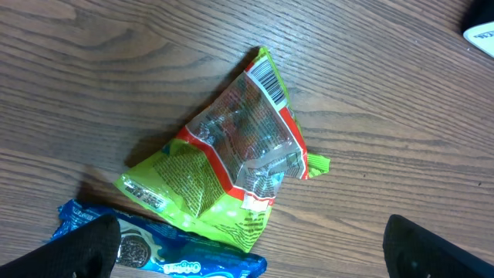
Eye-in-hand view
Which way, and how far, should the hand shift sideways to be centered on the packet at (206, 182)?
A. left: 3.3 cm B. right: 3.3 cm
A
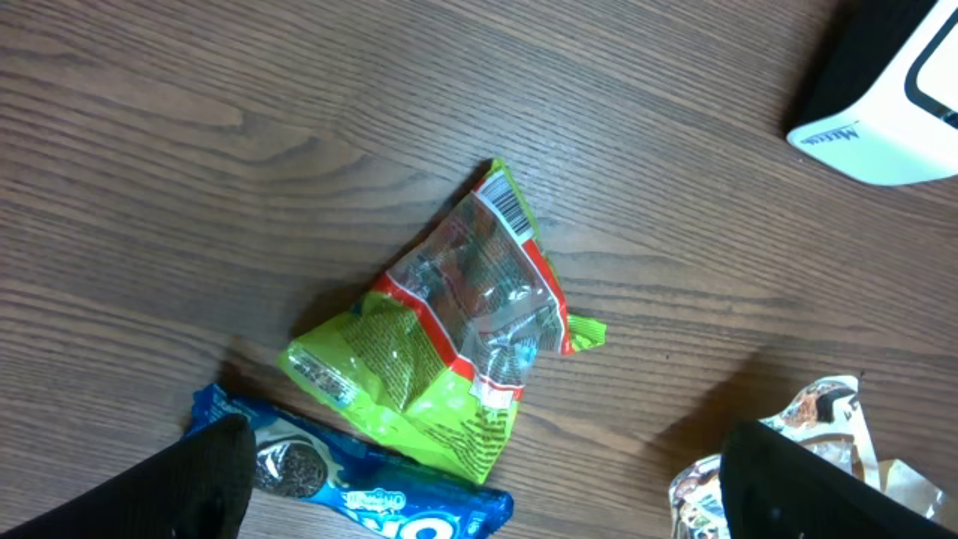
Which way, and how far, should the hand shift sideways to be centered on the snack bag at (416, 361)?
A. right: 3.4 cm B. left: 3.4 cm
B
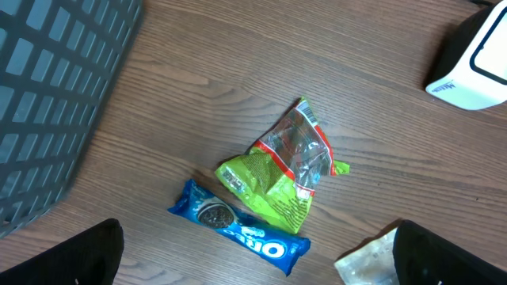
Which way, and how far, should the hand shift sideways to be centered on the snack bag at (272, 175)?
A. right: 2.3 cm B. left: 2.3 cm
A
